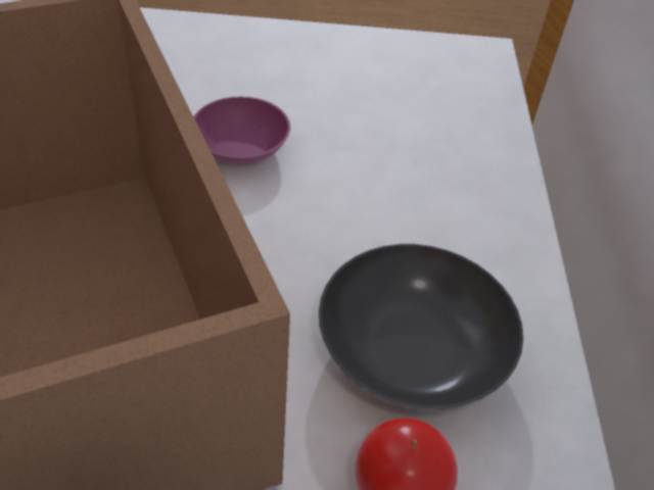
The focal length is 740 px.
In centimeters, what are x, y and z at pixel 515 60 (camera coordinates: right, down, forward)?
(26.3, -25.8, 103.0)

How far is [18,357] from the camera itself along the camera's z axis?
2.116 feet

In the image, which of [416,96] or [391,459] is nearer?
[391,459]

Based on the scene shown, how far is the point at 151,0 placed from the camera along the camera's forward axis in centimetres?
223.7

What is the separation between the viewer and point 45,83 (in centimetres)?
68.7

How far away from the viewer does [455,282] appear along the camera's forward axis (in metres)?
0.713

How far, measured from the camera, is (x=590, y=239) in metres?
0.900

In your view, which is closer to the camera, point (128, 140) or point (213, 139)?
point (128, 140)

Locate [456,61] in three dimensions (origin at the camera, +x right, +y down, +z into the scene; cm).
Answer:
(17.9, -25.3, 101.8)

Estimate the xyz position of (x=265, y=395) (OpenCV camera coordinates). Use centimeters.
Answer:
(-4.0, 9.8, 47.8)

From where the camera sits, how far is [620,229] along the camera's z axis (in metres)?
0.812

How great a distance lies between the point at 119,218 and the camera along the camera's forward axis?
0.768 meters

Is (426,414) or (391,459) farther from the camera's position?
(426,414)

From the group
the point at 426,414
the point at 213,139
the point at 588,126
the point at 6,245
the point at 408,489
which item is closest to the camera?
the point at 408,489

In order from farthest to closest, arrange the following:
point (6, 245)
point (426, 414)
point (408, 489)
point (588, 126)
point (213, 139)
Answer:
point (588, 126) > point (213, 139) > point (6, 245) > point (426, 414) > point (408, 489)

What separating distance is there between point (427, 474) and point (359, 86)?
0.575 m

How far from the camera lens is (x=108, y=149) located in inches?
30.23

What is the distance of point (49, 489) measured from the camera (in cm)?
45.2

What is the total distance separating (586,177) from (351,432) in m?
0.501

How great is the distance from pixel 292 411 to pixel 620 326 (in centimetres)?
38.5

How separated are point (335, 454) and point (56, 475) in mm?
236

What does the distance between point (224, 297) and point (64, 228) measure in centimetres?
29.7

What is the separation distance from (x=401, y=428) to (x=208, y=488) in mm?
148
